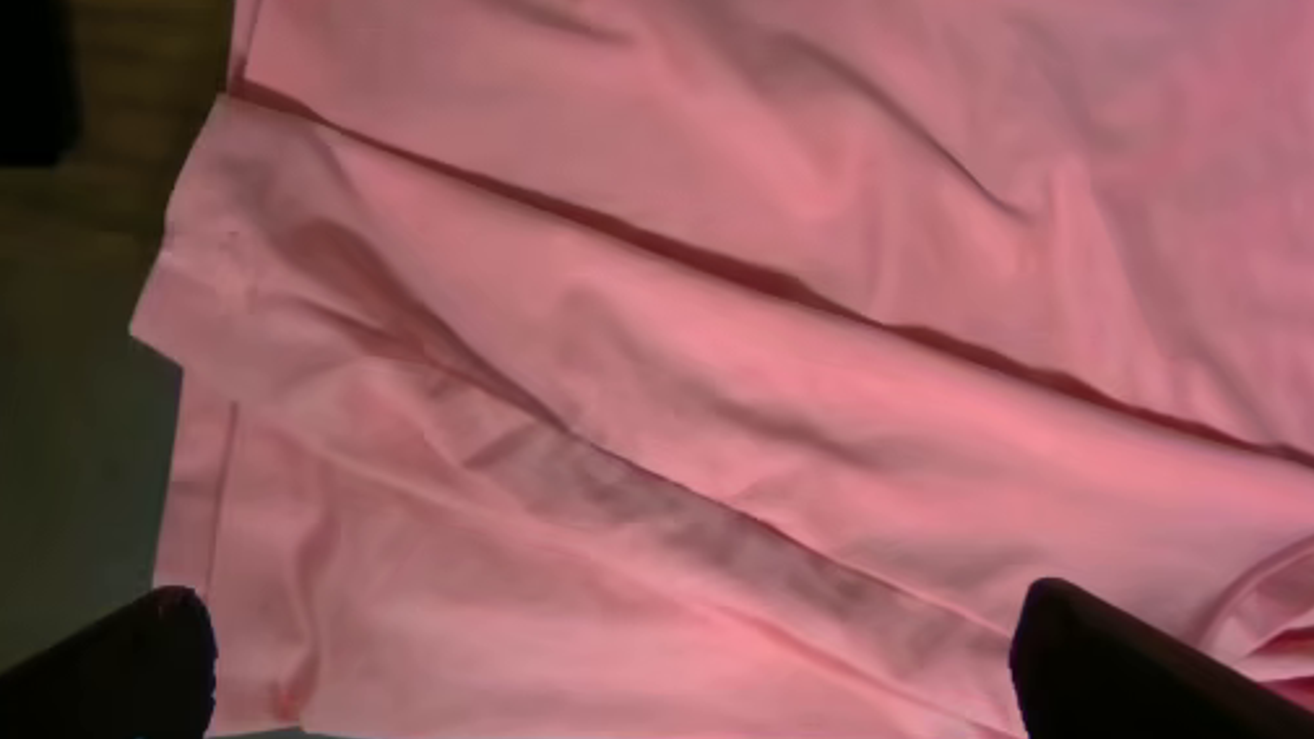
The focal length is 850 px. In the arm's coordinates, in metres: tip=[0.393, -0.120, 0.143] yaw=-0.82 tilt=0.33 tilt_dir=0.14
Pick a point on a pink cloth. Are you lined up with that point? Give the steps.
Pink cloth: at (789, 271)
Spot straight below the gripper: (492, 351)
Offset right in the image ~ 0.086 m
Offset up in the image ~ 0.022 m
Image right, in the arm's axes = (cos(yaw), sin(yaw)) = (cos(-0.82), sin(-0.82)) = (0.682, -0.731)
Image up, in the arm's axes = (-sin(yaw), cos(yaw)) = (0.731, 0.682)
Move = offset right * image right + offset up * image up = 0.086 * (0.682, -0.731) + 0.022 * (0.731, 0.682) = (0.075, -0.048) m
Target = tip + move = (0.393, -0.120) + (0.075, -0.048) = (0.468, -0.168) m
Distance to move = sqrt(0.075**2 + (-0.048)**2) = 0.089 m
Lined up (within 0.02 m)? 0.089 >= 0.02, so no
